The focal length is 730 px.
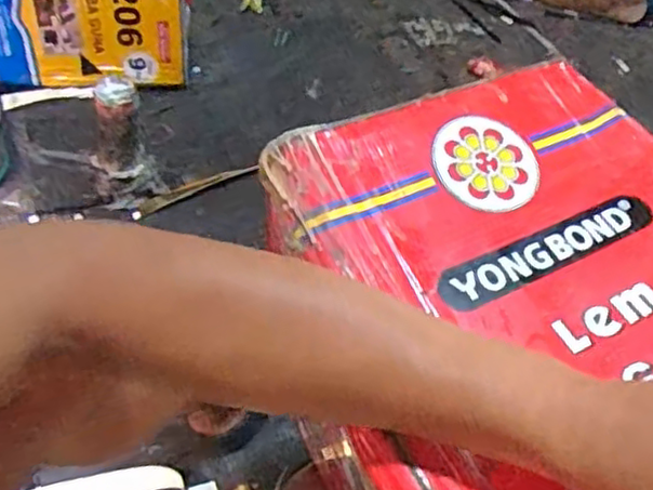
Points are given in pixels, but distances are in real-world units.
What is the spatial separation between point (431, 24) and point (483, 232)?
92.3cm

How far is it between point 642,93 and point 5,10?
990 mm

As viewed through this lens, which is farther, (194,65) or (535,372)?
(194,65)

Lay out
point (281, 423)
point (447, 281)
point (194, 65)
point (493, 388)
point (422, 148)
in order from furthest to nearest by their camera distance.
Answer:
point (194, 65)
point (281, 423)
point (422, 148)
point (447, 281)
point (493, 388)

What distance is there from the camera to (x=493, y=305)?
38.5 cm

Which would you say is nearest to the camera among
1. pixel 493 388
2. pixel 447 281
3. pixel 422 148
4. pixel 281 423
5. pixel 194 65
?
pixel 493 388

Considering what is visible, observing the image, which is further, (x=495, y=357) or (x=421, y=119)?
(x=421, y=119)

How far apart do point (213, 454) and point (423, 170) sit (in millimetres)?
476

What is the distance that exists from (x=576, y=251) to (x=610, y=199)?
45 mm

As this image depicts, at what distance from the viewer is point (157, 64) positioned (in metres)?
1.02

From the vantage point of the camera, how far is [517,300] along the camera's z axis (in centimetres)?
38.7

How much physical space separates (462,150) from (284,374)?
7.65 inches

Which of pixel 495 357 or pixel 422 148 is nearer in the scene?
pixel 495 357

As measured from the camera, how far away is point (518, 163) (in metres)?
0.44

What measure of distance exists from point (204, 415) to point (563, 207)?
0.46m

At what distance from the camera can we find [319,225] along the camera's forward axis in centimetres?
39.1

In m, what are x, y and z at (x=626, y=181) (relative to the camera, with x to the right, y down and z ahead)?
(0.181, -0.039, 0.431)

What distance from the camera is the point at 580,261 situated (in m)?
0.40

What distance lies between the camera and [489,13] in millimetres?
1263

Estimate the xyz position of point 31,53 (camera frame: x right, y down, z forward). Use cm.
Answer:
(-40.2, -26.2, 100.1)

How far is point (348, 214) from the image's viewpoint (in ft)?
1.31

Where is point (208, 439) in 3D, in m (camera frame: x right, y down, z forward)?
(-0.124, 0.205, 0.783)

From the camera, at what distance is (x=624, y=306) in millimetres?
385
